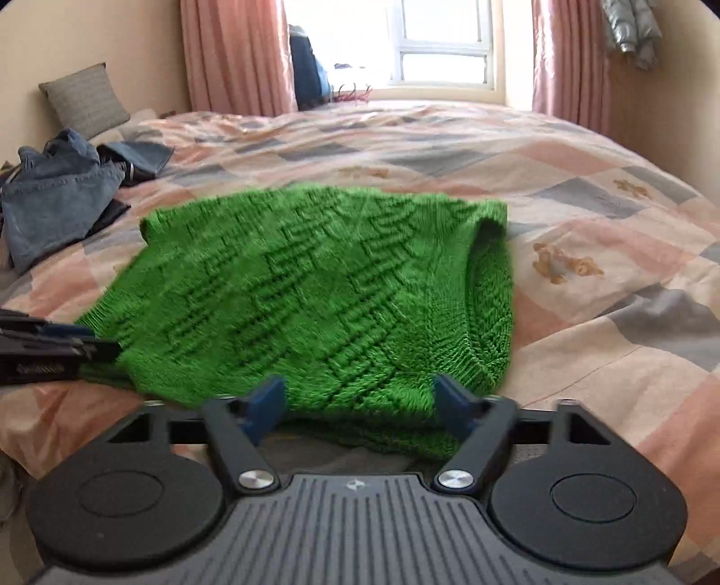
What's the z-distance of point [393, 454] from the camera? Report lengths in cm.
16.2 cm

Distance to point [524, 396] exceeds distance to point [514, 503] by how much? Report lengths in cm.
12.5 cm

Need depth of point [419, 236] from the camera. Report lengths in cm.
28.4 cm

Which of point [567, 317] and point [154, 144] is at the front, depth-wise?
Point [567, 317]

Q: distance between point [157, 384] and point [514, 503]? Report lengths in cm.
21.9 cm

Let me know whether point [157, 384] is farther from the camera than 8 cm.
Yes

